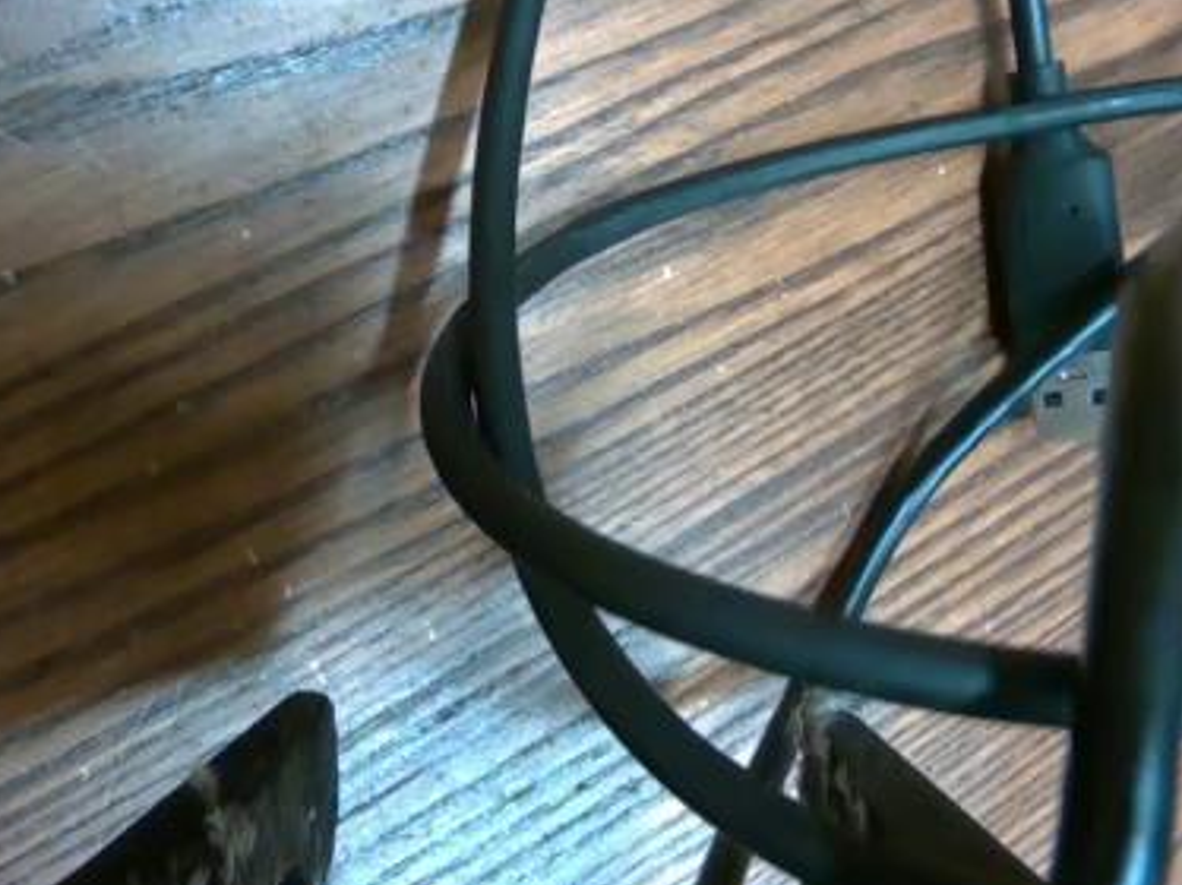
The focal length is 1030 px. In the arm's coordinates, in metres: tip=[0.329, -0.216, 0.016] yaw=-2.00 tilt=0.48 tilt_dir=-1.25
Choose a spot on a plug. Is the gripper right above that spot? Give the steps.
Plug: pixel (1047, 172)
Going straight down, the gripper lands at: (495, 652)
Gap right in the image ≈ 0.070 m
Gap up in the image ≈ 0.057 m
Image right, in the arm's axes = (cos(yaw), sin(yaw)) = (cos(-2.00), sin(-2.00)) = (-0.416, -0.909)
Image up, in the arm's axes = (-sin(yaw), cos(yaw)) = (0.909, -0.416)
Move = gap right * image right + gap up * image up = 0.070 * (-0.416, -0.909) + 0.057 * (0.909, -0.416) = (0.023, -0.087) m
Target = tip + move = (0.329, -0.216) + (0.023, -0.087) = (0.352, -0.303) m
Length of the move = sqrt(0.023^2 + (-0.087)^2) = 0.090 m
Lined up (within 0.02 m)? 0.090 >= 0.02, so no
